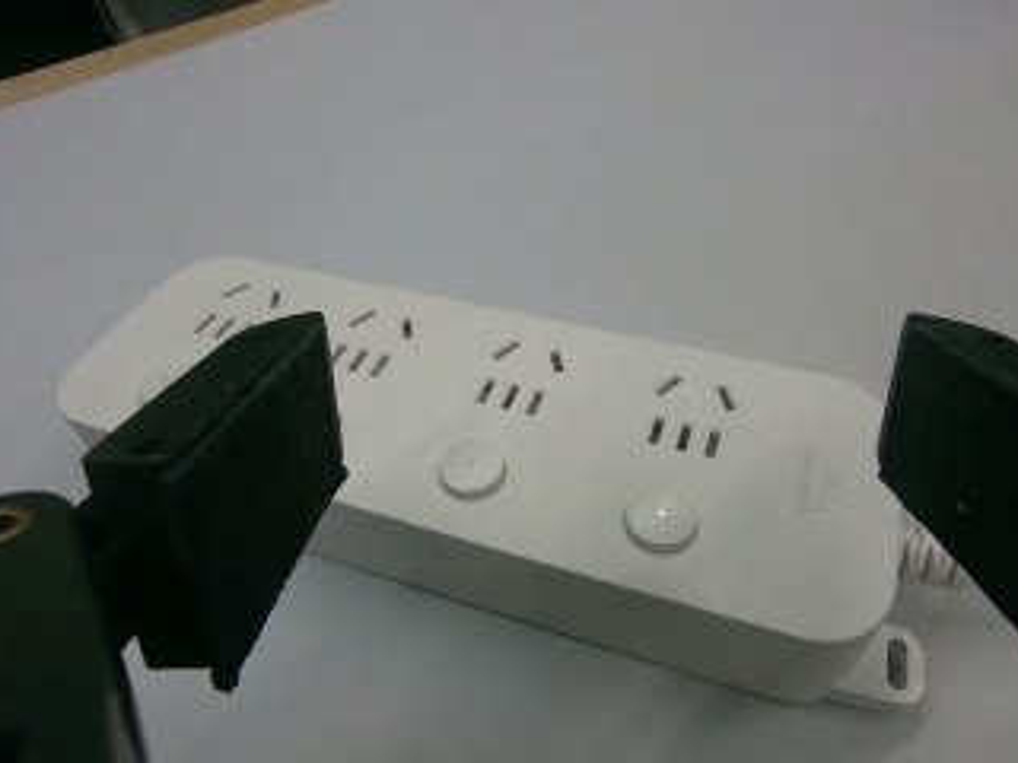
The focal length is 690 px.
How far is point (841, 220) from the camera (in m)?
0.258
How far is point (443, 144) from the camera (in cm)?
31.4
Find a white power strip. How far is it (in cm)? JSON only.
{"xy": [615, 484], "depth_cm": 15.1}
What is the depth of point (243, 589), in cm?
7.7
